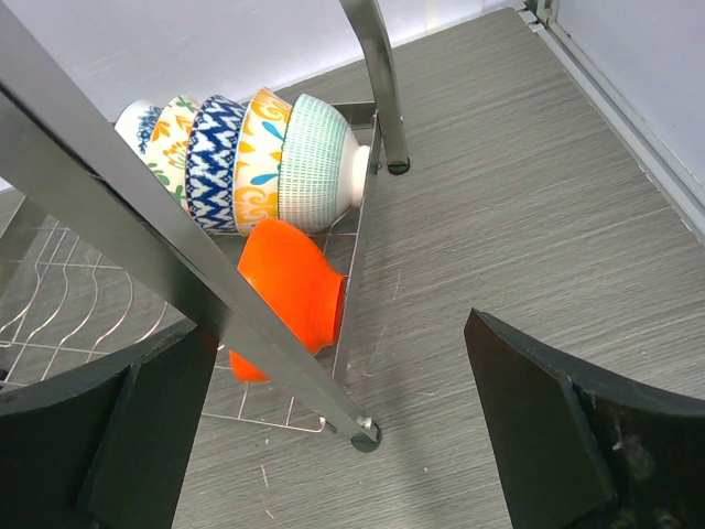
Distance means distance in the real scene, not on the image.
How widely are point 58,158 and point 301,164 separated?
0.245 metres

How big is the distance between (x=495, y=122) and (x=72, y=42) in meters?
0.467

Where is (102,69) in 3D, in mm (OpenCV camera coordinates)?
(-287, -235, 504)

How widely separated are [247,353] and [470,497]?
221 millimetres

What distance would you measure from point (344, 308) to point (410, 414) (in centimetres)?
9.5

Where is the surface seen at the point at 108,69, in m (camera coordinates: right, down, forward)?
(-0.281, -0.235, 0.505)

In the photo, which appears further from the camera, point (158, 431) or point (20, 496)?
point (158, 431)

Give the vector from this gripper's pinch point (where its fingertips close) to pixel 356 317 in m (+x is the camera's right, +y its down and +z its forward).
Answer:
(0.010, 0.023, 0.221)

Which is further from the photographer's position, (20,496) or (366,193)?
(366,193)

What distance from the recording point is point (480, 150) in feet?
1.389

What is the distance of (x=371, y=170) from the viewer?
359 mm

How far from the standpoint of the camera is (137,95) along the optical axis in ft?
1.763

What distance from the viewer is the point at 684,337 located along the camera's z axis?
303mm

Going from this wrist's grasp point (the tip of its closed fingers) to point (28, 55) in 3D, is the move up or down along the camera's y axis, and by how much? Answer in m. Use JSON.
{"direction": "up", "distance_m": 0.047}

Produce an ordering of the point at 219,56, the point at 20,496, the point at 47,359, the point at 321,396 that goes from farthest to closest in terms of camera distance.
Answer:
the point at 219,56 → the point at 47,359 → the point at 321,396 → the point at 20,496

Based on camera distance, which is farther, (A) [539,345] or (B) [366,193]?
(B) [366,193]

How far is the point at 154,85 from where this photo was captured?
0.533 meters

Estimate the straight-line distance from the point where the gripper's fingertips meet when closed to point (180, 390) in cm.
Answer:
5.6

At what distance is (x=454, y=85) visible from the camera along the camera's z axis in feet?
1.556

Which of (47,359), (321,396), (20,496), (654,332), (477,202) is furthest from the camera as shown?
(47,359)

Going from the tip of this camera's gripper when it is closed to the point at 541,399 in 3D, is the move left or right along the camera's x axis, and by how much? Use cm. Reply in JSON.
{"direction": "right", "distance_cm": 4.4}

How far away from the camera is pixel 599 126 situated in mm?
404

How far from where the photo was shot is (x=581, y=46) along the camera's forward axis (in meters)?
0.506

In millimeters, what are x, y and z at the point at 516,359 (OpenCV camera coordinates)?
(42, 22, 106)

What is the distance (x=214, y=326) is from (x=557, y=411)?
0.299ft

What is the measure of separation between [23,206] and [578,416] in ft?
2.205

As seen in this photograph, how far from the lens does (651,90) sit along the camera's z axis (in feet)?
1.390
